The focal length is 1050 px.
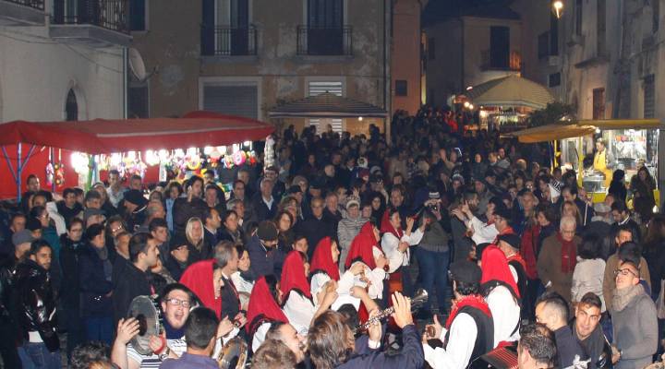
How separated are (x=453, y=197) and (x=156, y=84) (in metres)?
17.3

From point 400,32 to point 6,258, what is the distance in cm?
4265

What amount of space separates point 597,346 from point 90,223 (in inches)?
247

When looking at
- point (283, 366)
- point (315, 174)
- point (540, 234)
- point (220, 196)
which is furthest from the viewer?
point (315, 174)

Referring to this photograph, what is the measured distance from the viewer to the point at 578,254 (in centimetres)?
1045

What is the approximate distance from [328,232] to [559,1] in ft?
55.5

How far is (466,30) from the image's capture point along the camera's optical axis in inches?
2047

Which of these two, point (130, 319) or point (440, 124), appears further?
point (440, 124)

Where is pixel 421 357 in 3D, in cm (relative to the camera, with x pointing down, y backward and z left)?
(99, -602, -51)

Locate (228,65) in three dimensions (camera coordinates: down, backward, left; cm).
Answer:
(-365, -3228, 320)

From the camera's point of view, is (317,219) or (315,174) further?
(315,174)

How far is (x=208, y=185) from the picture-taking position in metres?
15.0

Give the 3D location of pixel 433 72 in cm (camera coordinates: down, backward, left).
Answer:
(-606, -5666, -547)

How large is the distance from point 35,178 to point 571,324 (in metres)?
9.00

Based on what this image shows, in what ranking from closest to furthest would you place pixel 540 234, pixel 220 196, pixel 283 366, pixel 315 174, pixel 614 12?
pixel 283 366 < pixel 540 234 < pixel 220 196 < pixel 315 174 < pixel 614 12

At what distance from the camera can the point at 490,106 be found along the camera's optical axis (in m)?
25.0

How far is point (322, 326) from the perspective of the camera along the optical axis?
605cm

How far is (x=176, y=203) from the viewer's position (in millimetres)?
14016

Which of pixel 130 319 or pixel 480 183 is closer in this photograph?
pixel 130 319

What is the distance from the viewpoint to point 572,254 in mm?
11188

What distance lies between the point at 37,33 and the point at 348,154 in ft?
24.1

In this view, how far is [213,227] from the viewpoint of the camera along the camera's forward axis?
12.1m

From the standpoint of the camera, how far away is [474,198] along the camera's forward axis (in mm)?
14367
